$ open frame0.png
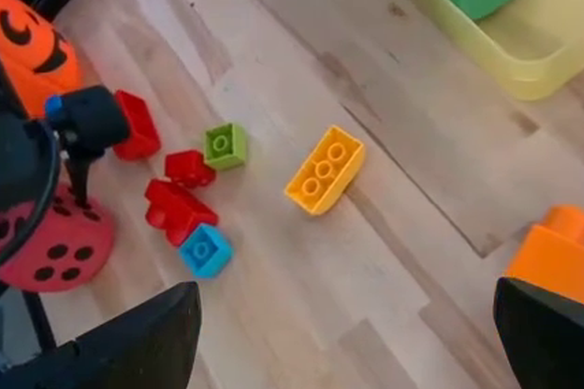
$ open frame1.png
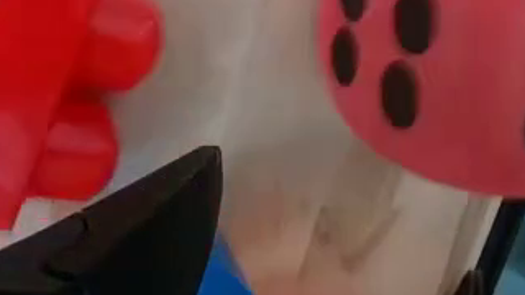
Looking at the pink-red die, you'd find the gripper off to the left in this shot.
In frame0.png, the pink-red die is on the left.
